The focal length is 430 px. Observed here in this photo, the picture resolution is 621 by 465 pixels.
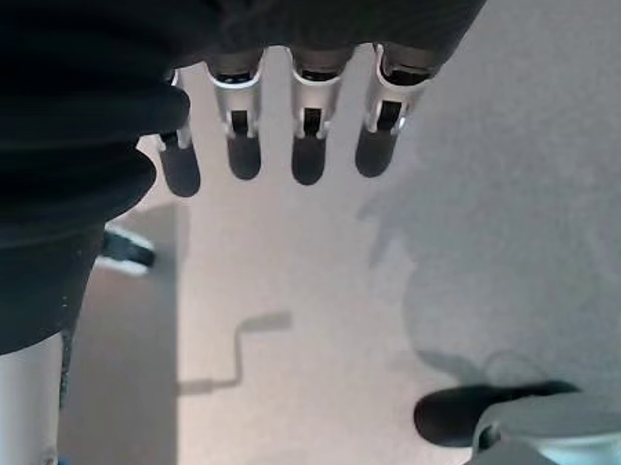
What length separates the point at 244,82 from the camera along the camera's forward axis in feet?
0.50

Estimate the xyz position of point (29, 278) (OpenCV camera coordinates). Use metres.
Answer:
(-0.055, 0.009, 0.080)

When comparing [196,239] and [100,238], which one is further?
[196,239]

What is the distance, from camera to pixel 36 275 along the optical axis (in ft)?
0.26

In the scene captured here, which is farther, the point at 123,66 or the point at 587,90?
the point at 587,90

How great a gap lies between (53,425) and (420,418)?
523 millimetres

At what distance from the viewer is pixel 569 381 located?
55.4 centimetres

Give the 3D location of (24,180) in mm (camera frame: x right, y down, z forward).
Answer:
(-45, -8, 65)

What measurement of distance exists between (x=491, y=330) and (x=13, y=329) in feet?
1.94

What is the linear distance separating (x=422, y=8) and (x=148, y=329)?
662 mm

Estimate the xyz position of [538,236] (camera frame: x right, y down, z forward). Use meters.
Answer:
(0.290, 0.007, 0.603)

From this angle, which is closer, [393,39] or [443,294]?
[393,39]

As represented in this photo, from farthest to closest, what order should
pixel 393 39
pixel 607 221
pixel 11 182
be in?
pixel 607 221
pixel 393 39
pixel 11 182

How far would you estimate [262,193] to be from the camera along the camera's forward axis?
26.55 inches

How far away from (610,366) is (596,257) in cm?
13.1

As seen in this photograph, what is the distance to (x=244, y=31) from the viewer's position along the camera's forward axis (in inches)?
3.24

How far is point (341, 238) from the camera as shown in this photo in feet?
2.11

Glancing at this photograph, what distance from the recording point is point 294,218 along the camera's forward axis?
0.66m

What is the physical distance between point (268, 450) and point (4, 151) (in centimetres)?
61.8

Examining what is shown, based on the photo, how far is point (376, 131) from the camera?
17.3 centimetres

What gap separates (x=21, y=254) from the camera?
7.6 cm

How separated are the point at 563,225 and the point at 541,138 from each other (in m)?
0.12

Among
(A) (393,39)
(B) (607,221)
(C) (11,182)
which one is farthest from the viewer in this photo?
(B) (607,221)
